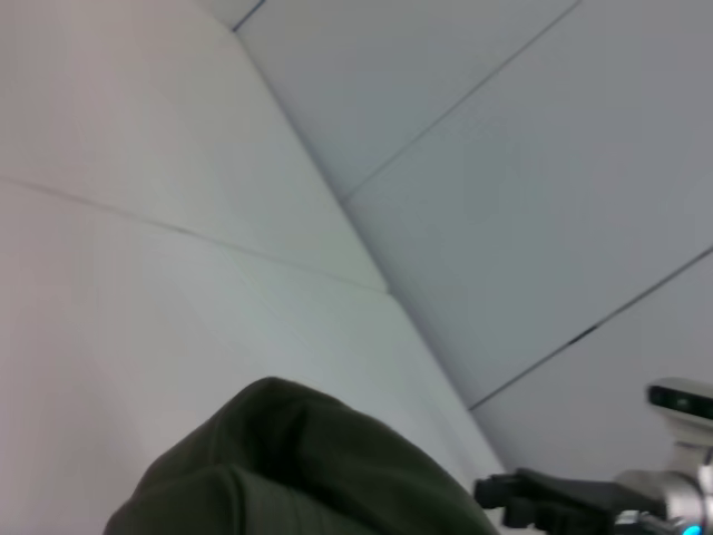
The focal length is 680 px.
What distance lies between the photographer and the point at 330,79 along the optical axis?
1.15m

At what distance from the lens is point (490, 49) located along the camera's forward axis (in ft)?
3.41

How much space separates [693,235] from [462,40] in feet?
1.46

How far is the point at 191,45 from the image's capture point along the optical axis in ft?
3.17

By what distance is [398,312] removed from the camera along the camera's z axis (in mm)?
976

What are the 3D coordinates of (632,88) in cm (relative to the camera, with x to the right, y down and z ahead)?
(39.1, -25.3, 94.8)

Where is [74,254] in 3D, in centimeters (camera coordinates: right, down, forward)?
(-18.3, -1.1, 45.4)

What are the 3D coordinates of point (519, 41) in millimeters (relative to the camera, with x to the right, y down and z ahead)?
(254, -344, 1022)

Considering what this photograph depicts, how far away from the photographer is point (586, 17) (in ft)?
3.23

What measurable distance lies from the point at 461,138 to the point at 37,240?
0.74 metres

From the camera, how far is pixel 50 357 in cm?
37.9

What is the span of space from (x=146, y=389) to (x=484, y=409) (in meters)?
0.66

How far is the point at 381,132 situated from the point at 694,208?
0.47 meters

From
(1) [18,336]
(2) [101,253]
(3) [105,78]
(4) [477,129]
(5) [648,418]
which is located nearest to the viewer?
(1) [18,336]

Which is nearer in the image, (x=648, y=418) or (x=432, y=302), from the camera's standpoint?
(x=648, y=418)

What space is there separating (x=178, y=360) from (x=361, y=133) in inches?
28.50

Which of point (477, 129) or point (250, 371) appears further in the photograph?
point (477, 129)

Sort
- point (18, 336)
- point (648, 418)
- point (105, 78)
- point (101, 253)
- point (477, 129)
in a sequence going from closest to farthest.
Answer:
point (18, 336), point (101, 253), point (105, 78), point (648, 418), point (477, 129)

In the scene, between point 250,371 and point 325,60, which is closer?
point 250,371

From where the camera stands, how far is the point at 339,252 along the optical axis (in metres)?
0.93

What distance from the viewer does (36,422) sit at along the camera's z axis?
1.126 ft

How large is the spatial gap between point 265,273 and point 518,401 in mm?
467

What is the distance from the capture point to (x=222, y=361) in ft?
1.69
